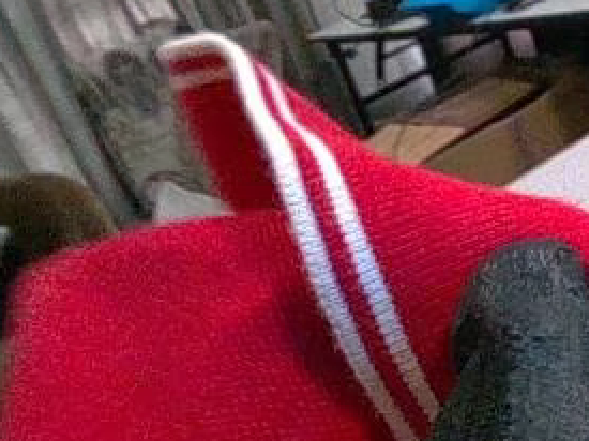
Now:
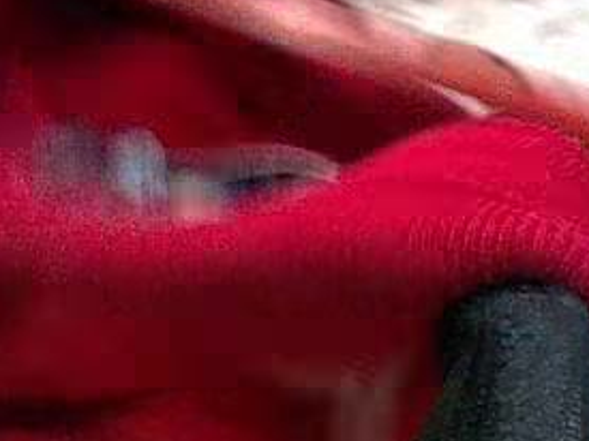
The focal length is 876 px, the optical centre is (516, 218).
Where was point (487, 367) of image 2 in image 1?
on the gripper
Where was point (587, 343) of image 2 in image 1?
on the gripper
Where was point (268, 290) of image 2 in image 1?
on the gripper
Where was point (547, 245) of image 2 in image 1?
moved
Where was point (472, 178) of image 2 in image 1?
moved
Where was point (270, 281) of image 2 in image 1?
on the gripper
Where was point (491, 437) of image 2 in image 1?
on the gripper
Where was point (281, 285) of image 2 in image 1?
on the gripper
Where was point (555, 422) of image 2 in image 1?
on the gripper
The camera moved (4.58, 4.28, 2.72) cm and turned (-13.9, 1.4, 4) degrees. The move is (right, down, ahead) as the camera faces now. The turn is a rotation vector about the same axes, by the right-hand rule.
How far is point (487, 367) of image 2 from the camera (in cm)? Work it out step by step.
Same point in image 1: it moves with the camera, so can't triangulate
Depth ≈ 6.7 cm
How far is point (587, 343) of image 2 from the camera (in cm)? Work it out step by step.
Same point in image 1: it moves with the camera, so can't triangulate
Depth ≈ 7.1 cm
